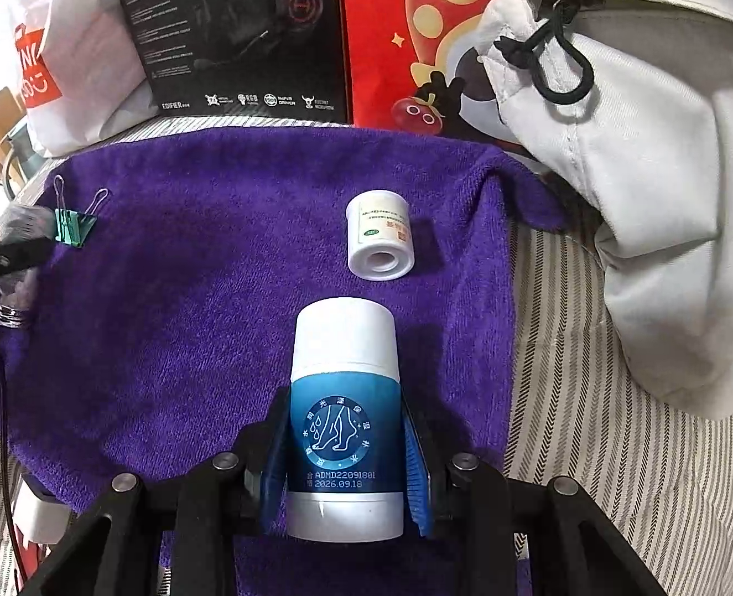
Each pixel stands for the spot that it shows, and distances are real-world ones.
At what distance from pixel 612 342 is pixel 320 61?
25.2 centimetres

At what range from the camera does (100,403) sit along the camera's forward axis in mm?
125

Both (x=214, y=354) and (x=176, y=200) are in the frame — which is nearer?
(x=214, y=354)

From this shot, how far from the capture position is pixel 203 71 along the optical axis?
21.9 centimetres

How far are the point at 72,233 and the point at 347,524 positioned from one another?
0.25 metres

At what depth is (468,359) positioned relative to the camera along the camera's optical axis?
0.12 metres

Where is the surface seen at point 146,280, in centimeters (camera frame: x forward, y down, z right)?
(16.1, -1.1, -12.2)

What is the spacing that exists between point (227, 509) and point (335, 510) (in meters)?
0.03

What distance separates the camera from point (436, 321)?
0.14m

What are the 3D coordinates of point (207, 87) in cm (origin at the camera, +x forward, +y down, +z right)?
(23.4, -18.8, -13.7)

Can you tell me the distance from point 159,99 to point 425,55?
26.8 centimetres

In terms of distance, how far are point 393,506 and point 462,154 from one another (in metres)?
0.15

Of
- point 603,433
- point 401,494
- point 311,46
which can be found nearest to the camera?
point 401,494

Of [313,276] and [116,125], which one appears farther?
[116,125]

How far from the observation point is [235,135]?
0.581ft

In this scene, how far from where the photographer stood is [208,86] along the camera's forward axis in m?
0.23

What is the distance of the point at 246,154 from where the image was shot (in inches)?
7.16

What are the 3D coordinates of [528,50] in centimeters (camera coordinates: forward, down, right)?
(9.1, -9.2, 6.2)

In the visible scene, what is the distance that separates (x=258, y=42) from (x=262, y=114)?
69mm

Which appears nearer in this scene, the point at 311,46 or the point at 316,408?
the point at 316,408

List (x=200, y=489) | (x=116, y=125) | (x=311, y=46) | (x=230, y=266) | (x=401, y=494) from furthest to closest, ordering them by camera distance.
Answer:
(x=116, y=125)
(x=311, y=46)
(x=230, y=266)
(x=401, y=494)
(x=200, y=489)

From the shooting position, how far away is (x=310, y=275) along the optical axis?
0.16 m

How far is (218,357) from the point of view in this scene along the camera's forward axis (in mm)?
138
